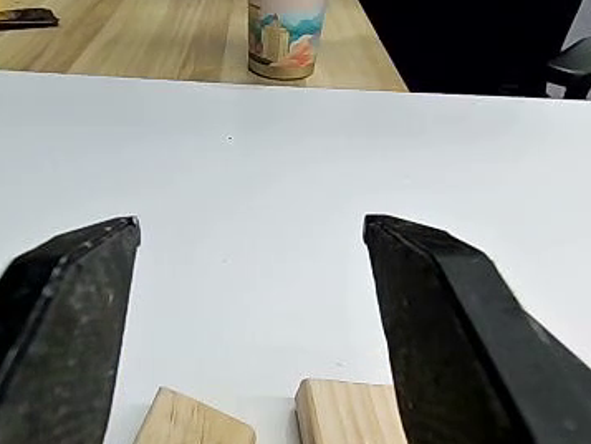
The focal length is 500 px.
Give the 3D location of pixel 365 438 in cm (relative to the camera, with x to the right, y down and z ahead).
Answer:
(2.2, 6.9, 16.4)

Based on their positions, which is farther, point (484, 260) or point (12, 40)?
point (12, 40)

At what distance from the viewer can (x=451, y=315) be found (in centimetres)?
6.7

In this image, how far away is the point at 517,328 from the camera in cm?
6.4

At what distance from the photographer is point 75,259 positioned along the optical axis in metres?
0.069

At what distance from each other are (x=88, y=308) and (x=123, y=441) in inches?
4.88

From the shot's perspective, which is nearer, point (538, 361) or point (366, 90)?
point (538, 361)

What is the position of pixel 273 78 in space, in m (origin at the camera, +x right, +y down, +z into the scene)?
(-0.020, -0.131, 0.455)

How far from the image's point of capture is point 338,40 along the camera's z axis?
1.830 feet

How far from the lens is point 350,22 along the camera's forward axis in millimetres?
624

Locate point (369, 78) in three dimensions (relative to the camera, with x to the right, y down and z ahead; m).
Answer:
(0.069, -0.135, 0.479)

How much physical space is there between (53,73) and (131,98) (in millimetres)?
91

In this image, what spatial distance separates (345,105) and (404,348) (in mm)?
357

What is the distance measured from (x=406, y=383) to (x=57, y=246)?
60mm

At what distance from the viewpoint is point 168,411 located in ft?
0.536

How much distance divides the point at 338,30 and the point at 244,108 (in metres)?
0.248

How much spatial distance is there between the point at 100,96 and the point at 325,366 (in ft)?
0.941

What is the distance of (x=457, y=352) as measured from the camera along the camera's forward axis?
65mm

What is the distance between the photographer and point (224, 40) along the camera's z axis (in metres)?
0.519

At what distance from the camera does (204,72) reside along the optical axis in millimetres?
451

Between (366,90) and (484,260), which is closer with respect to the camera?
(484,260)
